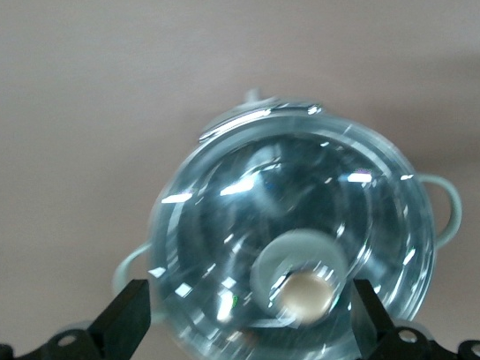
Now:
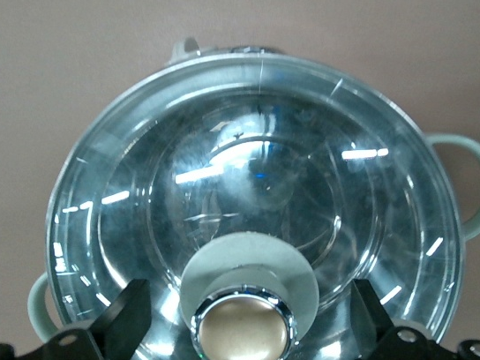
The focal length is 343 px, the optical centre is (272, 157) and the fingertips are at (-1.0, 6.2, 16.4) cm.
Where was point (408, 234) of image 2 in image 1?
[396, 239]
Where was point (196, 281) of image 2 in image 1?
[269, 262]
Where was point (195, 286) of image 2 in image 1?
[267, 265]
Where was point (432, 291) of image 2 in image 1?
[412, 280]
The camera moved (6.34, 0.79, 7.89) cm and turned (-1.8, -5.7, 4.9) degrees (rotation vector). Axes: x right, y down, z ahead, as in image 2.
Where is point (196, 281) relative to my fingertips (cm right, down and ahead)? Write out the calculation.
Match in image 1: (269, 262)
Lens distortion: small
Corrected for the turn = (269, 262) rotated by (1.8, 5.7, -4.9) degrees = (312, 249)
Parallax in x = 312 - 196 = 116 px
Pixels from centre = 312 - 272 = 40 px
Depth = (focal length * move right - pixels from centre * move ahead) / parallax = (343 * 6.34 - 40 * 7.89) / 116 = (2174.62 - 315.6) / 116 = 1859.02 / 116 = 16.0 cm
Right of the camera = (x - centre x) * depth / focal length = (196 - 272) * 16.0 / 343 = -3.5 cm
Down from the camera = (y - centre y) * depth / focal length = (281 - 157) * 16.0 / 343 = 5.8 cm
Offset = (right, down, depth) - fingertips = (-3.5, 5.8, 16.0) - (-1.0, 6.2, 16.4) = (-2.5, -0.4, -0.4) cm
Between the fingers? maybe
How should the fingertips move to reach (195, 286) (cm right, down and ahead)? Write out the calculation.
Match in image 1: (267, 265)
Lens distortion: small
Corrected for the turn = (267, 265) rotated by (1.8, 5.7, -4.9) degrees = (310, 252)
Parallax in x = 310 - 195 = 115 px
Pixels from centre = 310 - 272 = 38 px
Depth = (focal length * move right - pixels from centre * move ahead) / parallax = (343 * 6.34 - 38 * 7.89) / 115 = (2174.62 - 299.82) / 115 = 1874.8 / 115 = 16.3 cm
Right of the camera = (x - centre x) * depth / focal length = (195 - 272) * 16.3 / 343 = -3.7 cm
Down from the camera = (y - centre y) * depth / focal length = (286 - 157) * 16.3 / 343 = 6.1 cm
Offset = (right, down, depth) - fingertips = (-3.7, 6.1, 16.3) - (-1.0, 6.2, 16.4) = (-2.7, -0.1, -0.1) cm
Between the fingers? maybe
